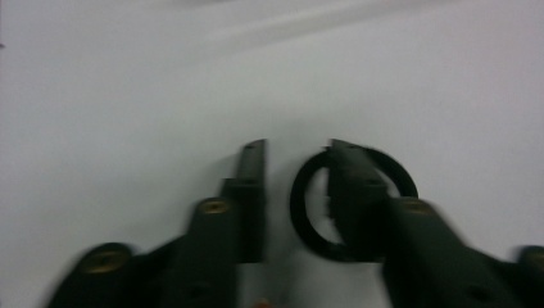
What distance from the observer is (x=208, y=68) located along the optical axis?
138 mm

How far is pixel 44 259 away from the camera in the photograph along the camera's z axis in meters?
0.104

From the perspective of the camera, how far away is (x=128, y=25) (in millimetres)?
149

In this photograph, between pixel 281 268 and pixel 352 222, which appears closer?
pixel 352 222

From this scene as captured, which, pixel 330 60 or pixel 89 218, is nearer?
pixel 89 218

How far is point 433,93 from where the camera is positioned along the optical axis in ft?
0.446

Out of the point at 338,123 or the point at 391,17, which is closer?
the point at 338,123

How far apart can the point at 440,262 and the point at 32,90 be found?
6.85 inches

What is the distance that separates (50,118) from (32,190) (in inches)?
1.33

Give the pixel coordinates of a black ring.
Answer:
[298, 203]

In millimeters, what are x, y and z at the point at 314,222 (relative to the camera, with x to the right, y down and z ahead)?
(16, 24, 97)

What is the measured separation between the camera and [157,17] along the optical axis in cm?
15.1

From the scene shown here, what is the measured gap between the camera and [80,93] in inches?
5.18

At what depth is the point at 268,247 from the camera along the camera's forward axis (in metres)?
0.107

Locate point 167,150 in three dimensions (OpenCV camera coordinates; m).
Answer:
(-0.045, -0.001, 0.121)

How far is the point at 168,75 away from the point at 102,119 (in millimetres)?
37

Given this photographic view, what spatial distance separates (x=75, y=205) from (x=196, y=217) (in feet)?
0.251

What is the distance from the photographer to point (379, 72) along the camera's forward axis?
5.50 inches
